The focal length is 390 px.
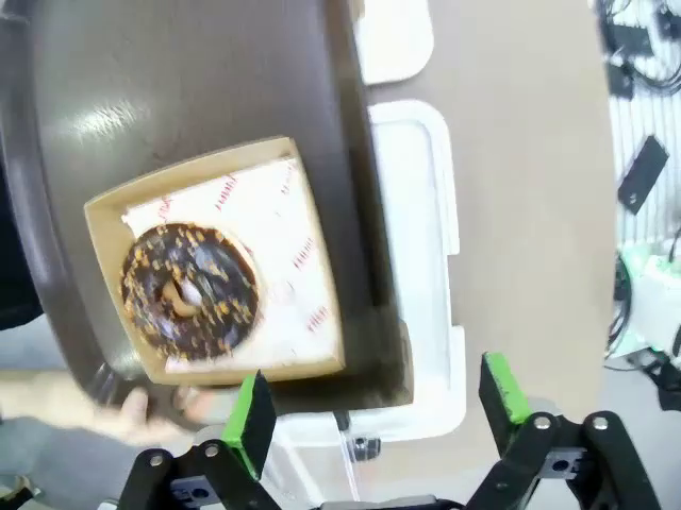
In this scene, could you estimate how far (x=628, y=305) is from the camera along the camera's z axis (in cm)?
58.5

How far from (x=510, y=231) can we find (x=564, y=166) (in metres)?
0.120

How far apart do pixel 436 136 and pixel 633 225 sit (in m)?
0.511

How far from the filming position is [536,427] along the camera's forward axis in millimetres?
84

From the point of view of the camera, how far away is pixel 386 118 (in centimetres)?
40.9

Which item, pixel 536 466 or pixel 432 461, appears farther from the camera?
pixel 432 461

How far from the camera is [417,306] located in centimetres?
48.2

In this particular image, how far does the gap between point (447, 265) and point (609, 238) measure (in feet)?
0.864

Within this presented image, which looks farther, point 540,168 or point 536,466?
point 540,168

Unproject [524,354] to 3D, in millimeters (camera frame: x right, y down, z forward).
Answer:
(286, 136, 519)

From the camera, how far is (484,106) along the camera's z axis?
1.388 feet

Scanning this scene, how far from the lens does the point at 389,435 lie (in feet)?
1.704

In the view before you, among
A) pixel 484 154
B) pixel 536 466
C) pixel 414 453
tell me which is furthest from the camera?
pixel 414 453

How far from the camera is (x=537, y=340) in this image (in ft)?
1.682

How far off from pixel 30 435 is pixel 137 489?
2459mm

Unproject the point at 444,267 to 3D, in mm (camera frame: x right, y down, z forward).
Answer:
(136, 5, 459)

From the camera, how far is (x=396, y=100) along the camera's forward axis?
417 millimetres

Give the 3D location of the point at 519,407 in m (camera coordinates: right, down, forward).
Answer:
(0.053, 0.041, 0.095)

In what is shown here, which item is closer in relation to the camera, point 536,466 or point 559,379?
point 536,466

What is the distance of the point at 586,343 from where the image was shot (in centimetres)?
50.5

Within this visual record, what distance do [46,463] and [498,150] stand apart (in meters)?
2.663

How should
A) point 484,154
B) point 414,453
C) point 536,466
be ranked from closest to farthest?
1. point 536,466
2. point 484,154
3. point 414,453

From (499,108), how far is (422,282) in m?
0.241
